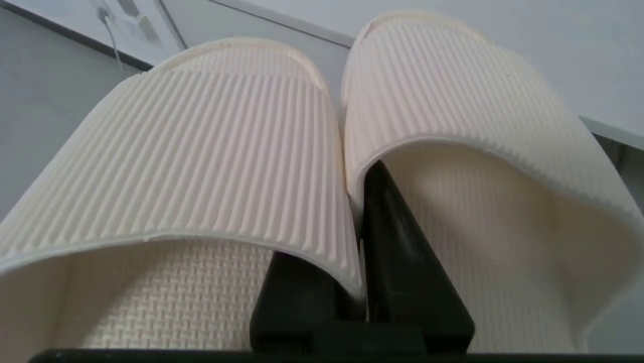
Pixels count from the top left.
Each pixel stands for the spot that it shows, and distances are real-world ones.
What is the distance between point (74, 114) and point (32, 103), measured point to point? Answer in a sentence.
Answer:
Measured in 3D, the distance from point (74, 114) to point (32, 103) is 0.8 ft.
What is the distance between point (58, 114) and point (24, 124), measured point to point? Answer in a sentence.
Answer:
Measured in 3D, the distance from point (58, 114) to point (24, 124) is 0.5 ft.
What is the distance between point (43, 59) and point (85, 36), measured point to point? Answer in a sentence.
Answer:
Measured in 3D, the distance from point (43, 59) to point (85, 36) is 1.4 ft.
At what distance from the camera does point (58, 114) appear? Answer in a sentence.
Answer:
The camera's distance to point (58, 114) comes out to 4.6 ft.
